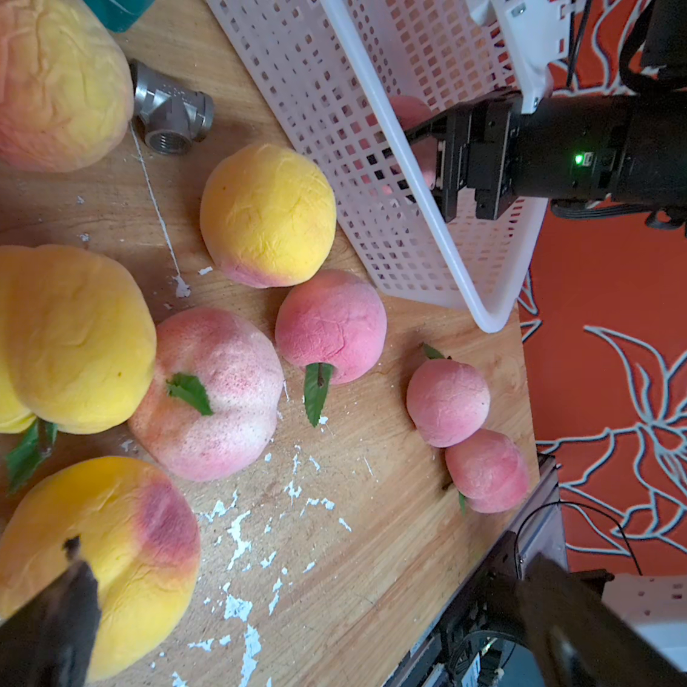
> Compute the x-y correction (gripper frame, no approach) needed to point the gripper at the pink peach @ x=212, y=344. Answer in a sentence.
Shift 39mm to the left and 6mm up.
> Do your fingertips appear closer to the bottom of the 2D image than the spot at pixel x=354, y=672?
No.
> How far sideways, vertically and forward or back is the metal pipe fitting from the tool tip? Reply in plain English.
67mm to the left, 97mm up and 197mm forward in the gripper frame.
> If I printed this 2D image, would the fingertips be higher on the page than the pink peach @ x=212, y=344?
No.
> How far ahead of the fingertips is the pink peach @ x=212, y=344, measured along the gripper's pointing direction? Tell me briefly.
Estimated 106mm.
